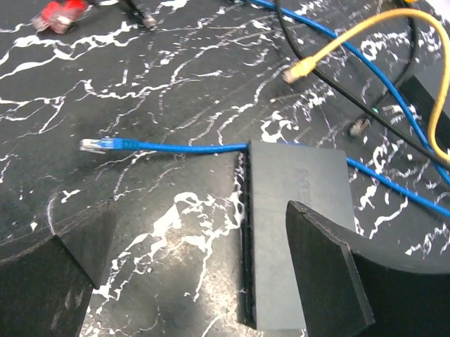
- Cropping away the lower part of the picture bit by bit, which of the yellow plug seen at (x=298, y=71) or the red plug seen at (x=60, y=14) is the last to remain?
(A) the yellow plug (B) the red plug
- (B) the red plug
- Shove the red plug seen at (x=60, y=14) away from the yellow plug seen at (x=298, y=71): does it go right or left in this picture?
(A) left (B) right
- (A) left
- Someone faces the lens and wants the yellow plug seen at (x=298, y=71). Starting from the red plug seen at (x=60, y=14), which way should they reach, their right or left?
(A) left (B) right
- (A) left
